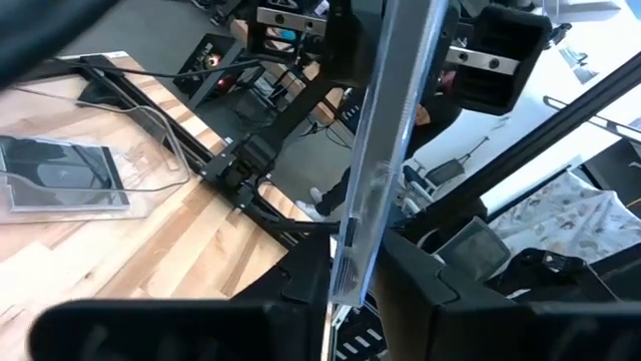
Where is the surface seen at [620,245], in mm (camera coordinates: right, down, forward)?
(1908, 393, 2056)

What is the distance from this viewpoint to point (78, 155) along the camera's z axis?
51.5 centimetres

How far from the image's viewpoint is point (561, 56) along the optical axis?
433.0 centimetres

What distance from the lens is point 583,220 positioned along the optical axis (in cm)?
237.3

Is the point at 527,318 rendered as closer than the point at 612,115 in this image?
Yes

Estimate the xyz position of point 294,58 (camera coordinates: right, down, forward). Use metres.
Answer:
(-0.020, -0.089, 0.231)

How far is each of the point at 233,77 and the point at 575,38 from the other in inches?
177.81

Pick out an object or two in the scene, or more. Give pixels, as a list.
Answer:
- clear-and-black case (63,174)

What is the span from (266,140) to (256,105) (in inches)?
89.81

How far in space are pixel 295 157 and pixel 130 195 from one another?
2.629 metres

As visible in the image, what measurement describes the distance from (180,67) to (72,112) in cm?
261.8

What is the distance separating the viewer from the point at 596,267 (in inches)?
82.00

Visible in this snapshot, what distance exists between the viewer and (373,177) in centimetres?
8.1

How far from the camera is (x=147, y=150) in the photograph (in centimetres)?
64.2

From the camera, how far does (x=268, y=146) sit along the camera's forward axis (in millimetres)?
674

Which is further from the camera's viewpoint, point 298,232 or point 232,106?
point 232,106

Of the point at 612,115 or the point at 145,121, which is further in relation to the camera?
the point at 612,115

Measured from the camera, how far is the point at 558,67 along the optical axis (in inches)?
171.50
